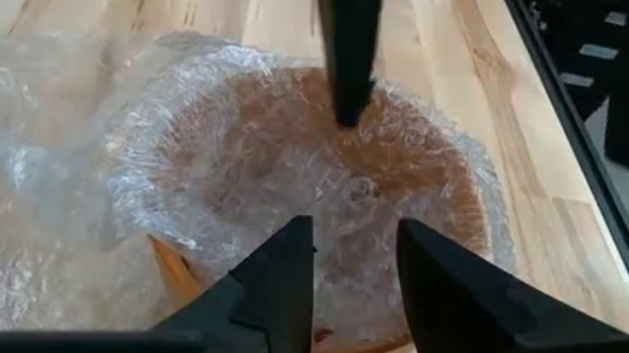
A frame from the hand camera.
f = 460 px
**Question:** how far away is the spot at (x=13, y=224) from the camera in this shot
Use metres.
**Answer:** Approximately 0.184 meters

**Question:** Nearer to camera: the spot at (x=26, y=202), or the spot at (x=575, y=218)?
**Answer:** The spot at (x=26, y=202)

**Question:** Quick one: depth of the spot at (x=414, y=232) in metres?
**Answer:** Approximately 0.097 meters

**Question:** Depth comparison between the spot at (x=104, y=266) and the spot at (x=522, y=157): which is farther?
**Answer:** The spot at (x=522, y=157)

